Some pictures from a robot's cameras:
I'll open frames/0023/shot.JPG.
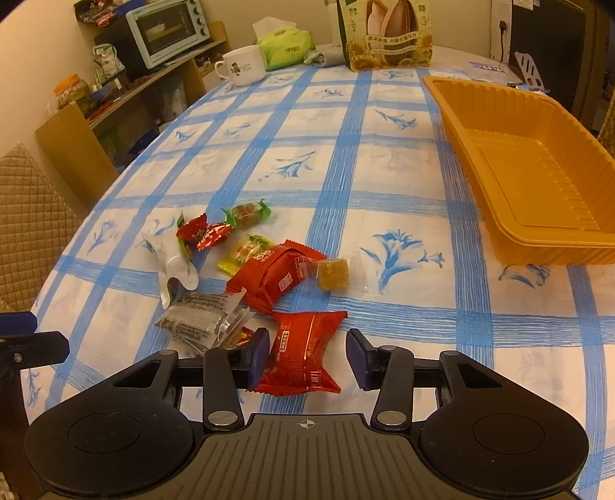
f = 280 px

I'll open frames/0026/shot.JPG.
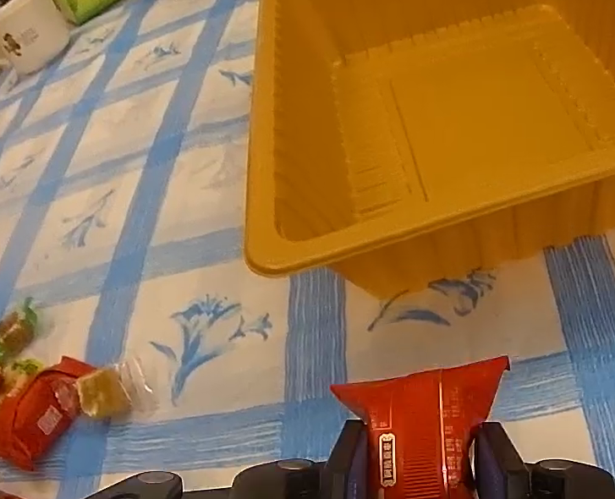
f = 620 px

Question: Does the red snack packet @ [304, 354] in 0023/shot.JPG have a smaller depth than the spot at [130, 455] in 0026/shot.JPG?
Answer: yes

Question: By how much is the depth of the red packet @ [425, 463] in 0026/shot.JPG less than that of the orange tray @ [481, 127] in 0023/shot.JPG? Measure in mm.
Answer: 174

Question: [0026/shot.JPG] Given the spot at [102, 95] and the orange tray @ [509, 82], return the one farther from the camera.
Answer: spot at [102, 95]

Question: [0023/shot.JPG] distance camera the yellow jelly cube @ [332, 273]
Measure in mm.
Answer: 201

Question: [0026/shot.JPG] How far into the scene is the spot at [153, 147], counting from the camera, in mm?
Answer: 451

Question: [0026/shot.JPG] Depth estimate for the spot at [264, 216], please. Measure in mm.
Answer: 243

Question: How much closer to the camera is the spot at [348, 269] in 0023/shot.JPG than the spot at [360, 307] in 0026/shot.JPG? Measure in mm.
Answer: 79

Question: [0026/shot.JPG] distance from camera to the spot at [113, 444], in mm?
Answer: 283

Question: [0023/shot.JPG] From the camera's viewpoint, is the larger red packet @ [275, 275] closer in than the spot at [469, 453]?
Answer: no

